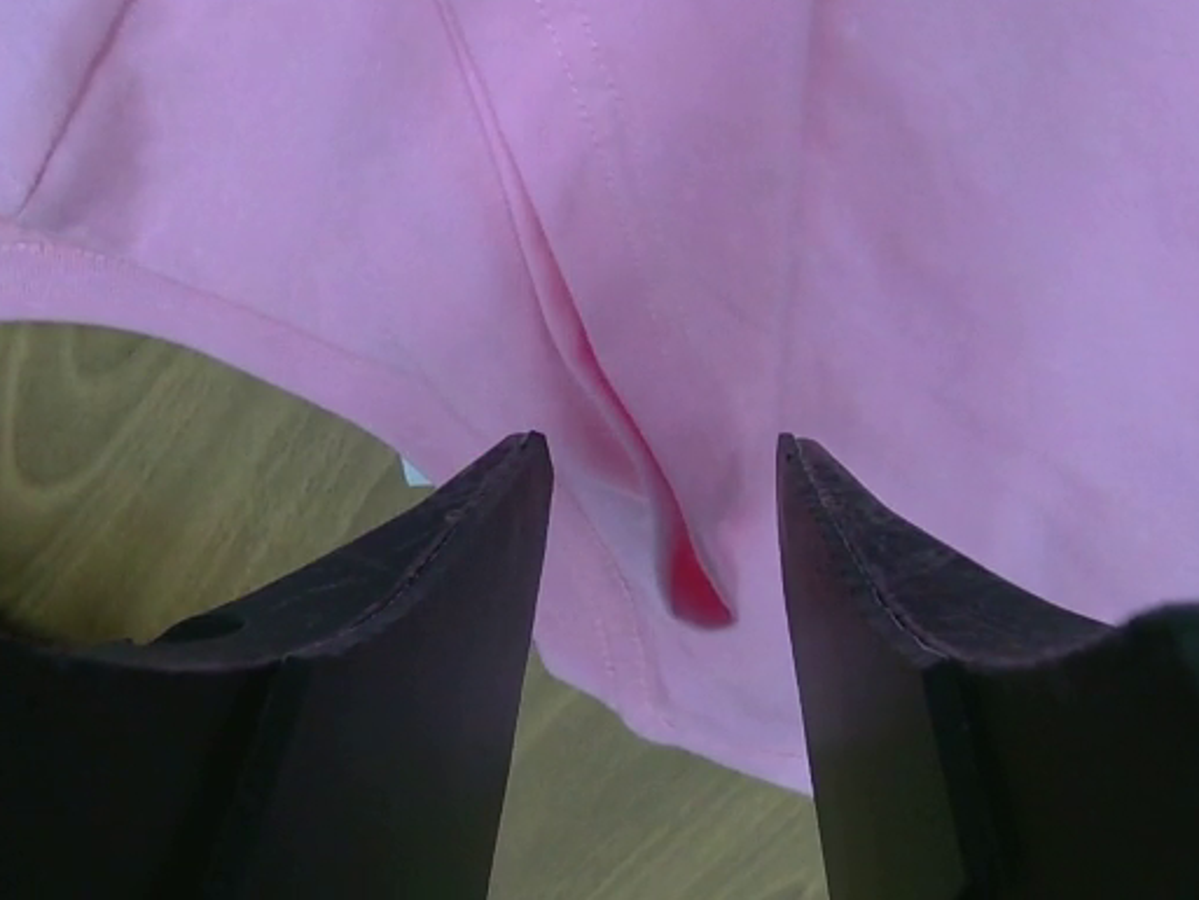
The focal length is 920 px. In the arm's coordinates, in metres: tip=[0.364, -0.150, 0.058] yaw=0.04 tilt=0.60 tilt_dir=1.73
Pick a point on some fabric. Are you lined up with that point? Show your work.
Fabric: at (961, 129)
Spot straight below the gripper: (684, 372)
Error right in the image ≈ 0.053 m
Error up in the image ≈ 0.049 m
Image right, in the arm's axes = (cos(yaw), sin(yaw)) = (cos(0.04), sin(0.04)) = (0.999, 0.040)
Image up, in the arm's axes = (-sin(yaw), cos(yaw)) = (-0.040, 0.999)
Move = error right · image right + error up · image up = 0.053 · (0.999, 0.040) + 0.049 · (-0.040, 0.999) = (0.051, 0.051) m
Target = tip + move = (0.364, -0.150) + (0.051, 0.051) = (0.415, -0.099) m
Distance to move = √(0.051² + 0.051²) = 0.072 m
Lined up (within 0.02 m)? 0.072 ≥ 0.02, so no
